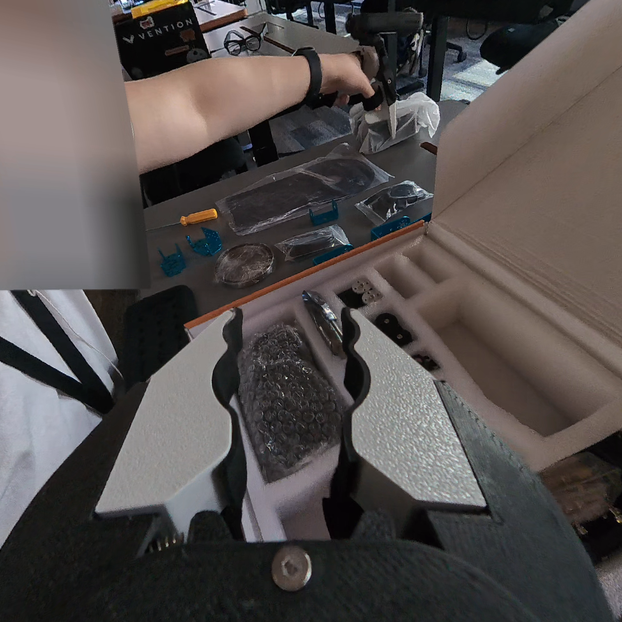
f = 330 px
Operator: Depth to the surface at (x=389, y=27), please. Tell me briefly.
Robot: 0.598 m from the camera.
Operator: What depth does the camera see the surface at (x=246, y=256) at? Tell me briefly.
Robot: Around 0.524 m.
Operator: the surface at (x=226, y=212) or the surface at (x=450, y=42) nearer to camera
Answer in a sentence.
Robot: The surface at (x=226, y=212) is the nearer one.
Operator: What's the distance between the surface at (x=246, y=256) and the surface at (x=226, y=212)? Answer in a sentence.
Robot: That's roughly 0.171 m.
